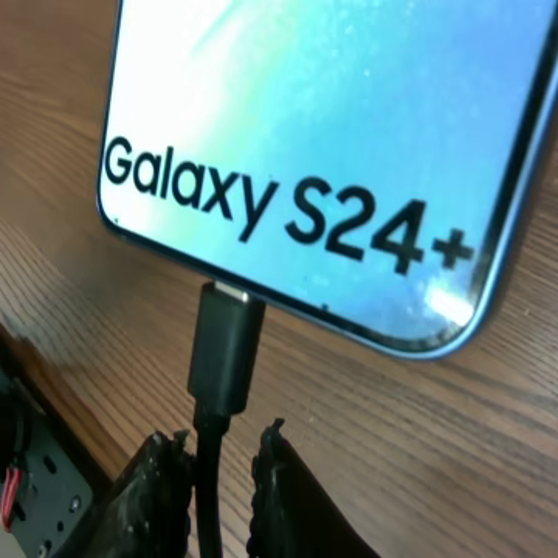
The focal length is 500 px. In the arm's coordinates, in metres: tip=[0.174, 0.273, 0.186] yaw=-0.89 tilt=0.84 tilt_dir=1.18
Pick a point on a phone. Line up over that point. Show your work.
Phone: pixel (330, 126)
Spot straight below the gripper: (226, 461)
Offset right in the picture ≈ 0.032 m
Offset up in the picture ≈ 0.045 m
Picture right, in the arm's axes = (cos(yaw), sin(yaw)) = (cos(-0.89), sin(-0.89)) = (0.629, -0.777)
Picture up, in the arm's axes = (-sin(yaw), cos(yaw)) = (0.777, 0.629)
Move = offset right · picture right + offset up · picture up = 0.032 · (0.629, -0.777) + 0.045 · (0.777, 0.629) = (0.055, 0.003) m
New position = tip + move = (0.174, 0.273) + (0.055, 0.003) = (0.229, 0.276) m
Distance to move = √(0.055² + 0.003²) = 0.055 m
Lined up already (within 0.02 m)? 0.055 ≥ 0.02, so no
